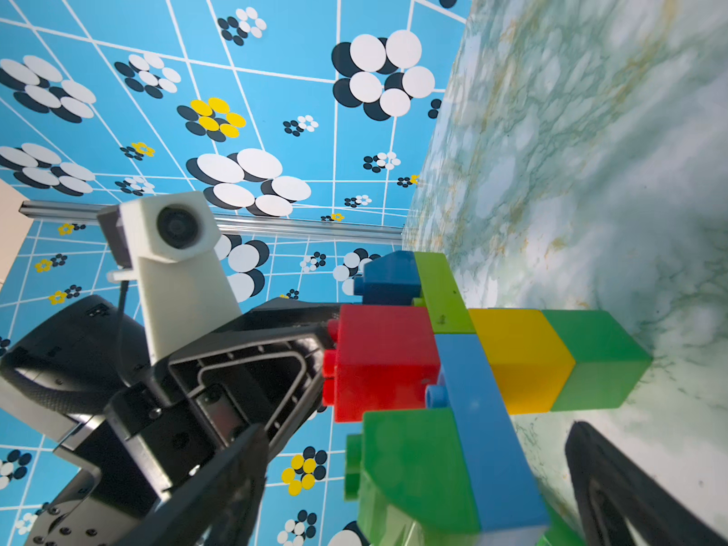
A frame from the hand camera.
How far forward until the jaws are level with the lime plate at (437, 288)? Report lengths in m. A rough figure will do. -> roughly 0.07 m
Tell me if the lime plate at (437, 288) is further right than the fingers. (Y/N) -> Y
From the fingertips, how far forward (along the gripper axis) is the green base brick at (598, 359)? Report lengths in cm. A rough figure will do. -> roughly 3 cm
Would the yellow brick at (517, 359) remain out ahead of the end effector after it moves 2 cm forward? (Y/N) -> Y
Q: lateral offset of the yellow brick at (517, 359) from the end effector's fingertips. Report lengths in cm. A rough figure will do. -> 4 cm right
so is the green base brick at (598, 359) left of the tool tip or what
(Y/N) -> N
